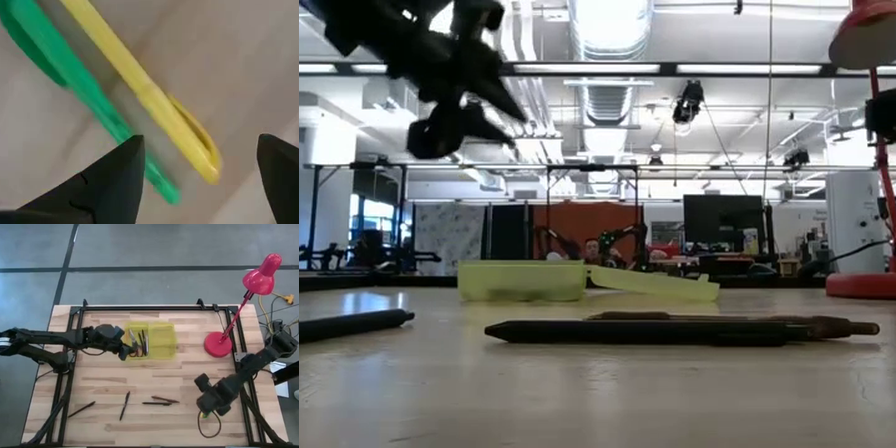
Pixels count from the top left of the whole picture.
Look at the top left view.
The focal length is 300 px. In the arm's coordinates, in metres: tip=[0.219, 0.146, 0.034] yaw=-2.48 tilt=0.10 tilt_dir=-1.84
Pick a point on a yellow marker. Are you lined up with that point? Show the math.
Yellow marker: at (119, 65)
Going straight down, the gripper lands at: (189, 100)
Gap right in the picture ≈ -0.038 m
Gap up in the picture ≈ 0.023 m
Picture right, in the arm's axes = (cos(yaw), sin(yaw)) = (cos(-2.48), sin(-2.48)) = (-0.789, -0.614)
Picture up, in the arm's axes = (-sin(yaw), cos(yaw)) = (0.614, -0.789)
Move = gap right × picture right + gap up × picture up = -0.038 × (-0.789, -0.614) + 0.023 × (0.614, -0.789) = (0.044, 0.005) m
New position = tip + move = (0.219, 0.146) + (0.044, 0.005) = (0.263, 0.151) m
Distance to move = √(0.044² + 0.005²) = 0.044 m
Lined up (within 0.02 m)? 0.044 ≥ 0.02, so no
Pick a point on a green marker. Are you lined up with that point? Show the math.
Green marker: at (69, 70)
Going straight down, the gripper lands at: (189, 100)
Gap right in the picture ≈ -0.062 m
Gap up in the picture ≈ 0.021 m
Picture right, in the arm's axes = (cos(yaw), sin(yaw)) = (cos(-2.48), sin(-2.48)) = (-0.789, -0.614)
Picture up, in the arm's axes = (-sin(yaw), cos(yaw)) = (0.614, -0.789)
Move = gap right × picture right + gap up × picture up = -0.062 × (-0.789, -0.614) + 0.021 × (0.614, -0.789) = (0.062, 0.021) m
New position = tip + move = (0.219, 0.146) + (0.062, 0.021) = (0.281, 0.167) m
Distance to move = √(0.062² + 0.021²) = 0.065 m
Lined up (within 0.02 m)? 0.065 ≥ 0.02, so no
